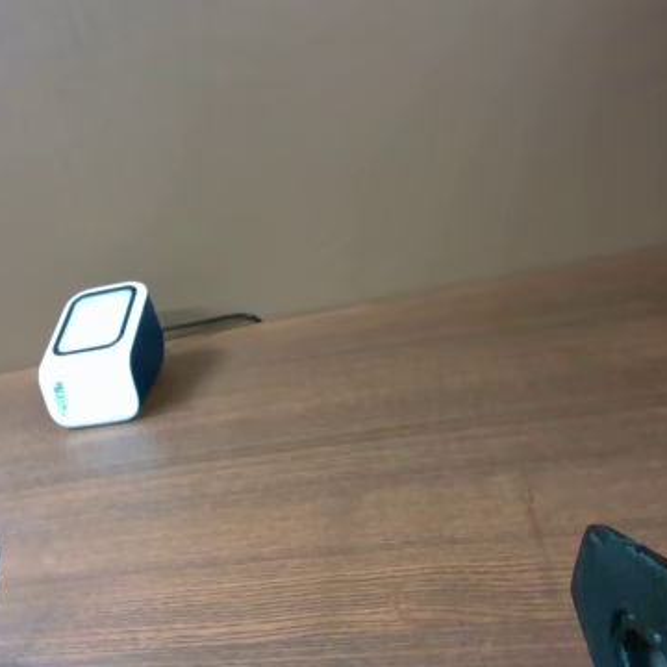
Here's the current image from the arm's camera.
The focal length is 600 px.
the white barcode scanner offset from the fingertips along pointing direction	0.382 m
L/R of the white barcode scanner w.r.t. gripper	left
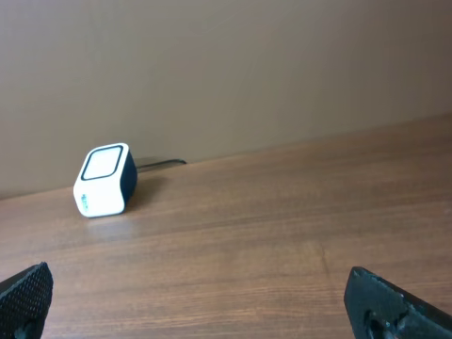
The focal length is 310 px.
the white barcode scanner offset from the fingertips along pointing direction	0.382 m
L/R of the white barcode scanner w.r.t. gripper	left
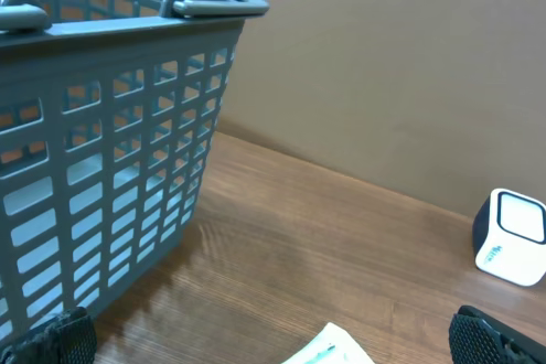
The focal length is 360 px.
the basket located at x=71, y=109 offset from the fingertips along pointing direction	0.126 m
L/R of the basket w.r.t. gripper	left
